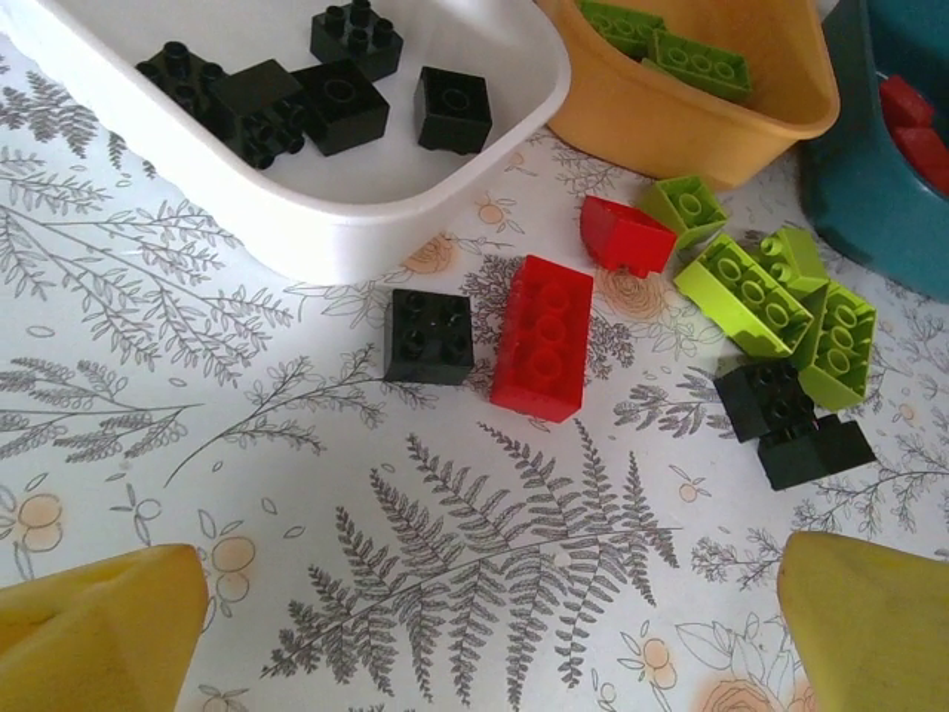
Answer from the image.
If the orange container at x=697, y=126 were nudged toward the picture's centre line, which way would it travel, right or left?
left

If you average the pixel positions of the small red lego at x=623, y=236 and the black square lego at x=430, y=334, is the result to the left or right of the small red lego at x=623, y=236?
left

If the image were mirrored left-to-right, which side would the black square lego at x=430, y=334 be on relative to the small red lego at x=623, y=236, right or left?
right

